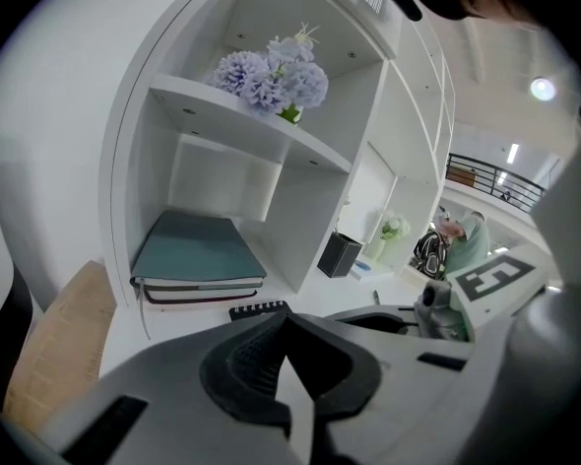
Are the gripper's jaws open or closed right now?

The gripper's jaws are open, with a gap between them.

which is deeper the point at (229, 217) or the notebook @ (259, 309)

the point at (229, 217)

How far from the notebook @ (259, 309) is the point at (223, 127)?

around 268 mm

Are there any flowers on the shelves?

Yes, there are purple-blue flowers on a shelf.

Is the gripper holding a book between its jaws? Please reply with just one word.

No

